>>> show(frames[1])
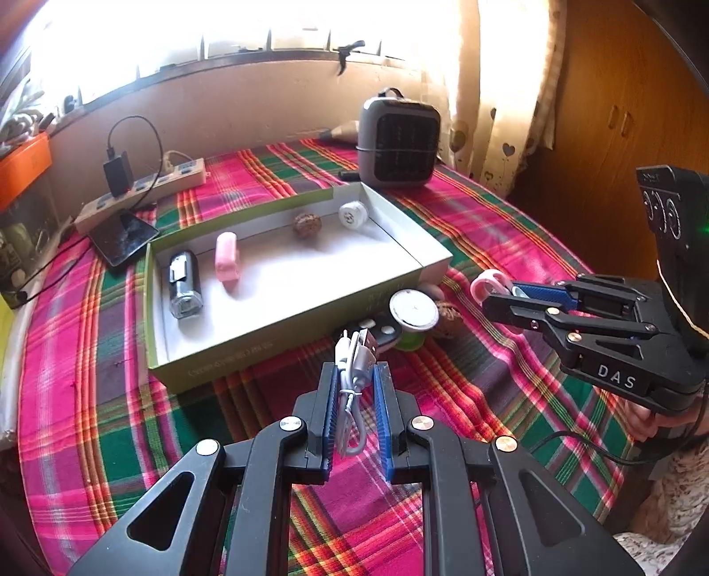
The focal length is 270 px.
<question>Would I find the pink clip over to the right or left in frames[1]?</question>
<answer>left</answer>
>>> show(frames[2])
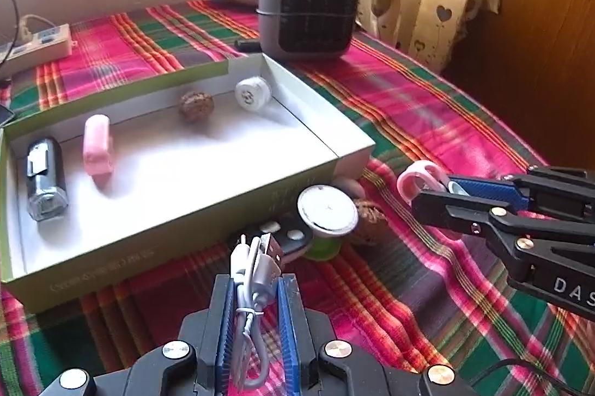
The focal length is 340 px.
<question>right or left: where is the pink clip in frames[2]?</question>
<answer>left</answer>
